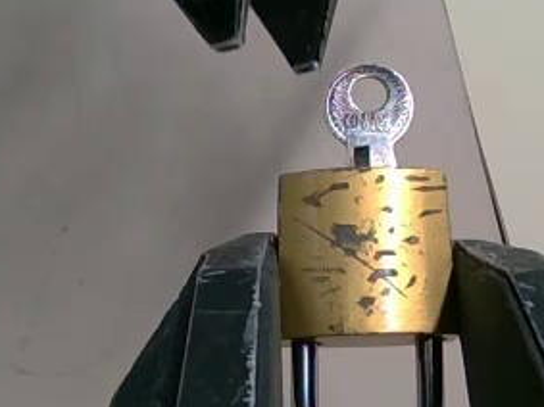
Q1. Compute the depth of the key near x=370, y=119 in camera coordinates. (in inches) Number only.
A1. 4.4

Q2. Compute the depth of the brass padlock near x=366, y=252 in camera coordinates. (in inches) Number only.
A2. 3.8

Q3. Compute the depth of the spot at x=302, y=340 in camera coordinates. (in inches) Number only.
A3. 4.0

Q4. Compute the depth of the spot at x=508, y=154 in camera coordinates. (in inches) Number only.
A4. 12.9

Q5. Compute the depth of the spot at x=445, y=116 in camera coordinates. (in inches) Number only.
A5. 12.5

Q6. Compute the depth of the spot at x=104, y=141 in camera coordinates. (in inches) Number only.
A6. 9.0

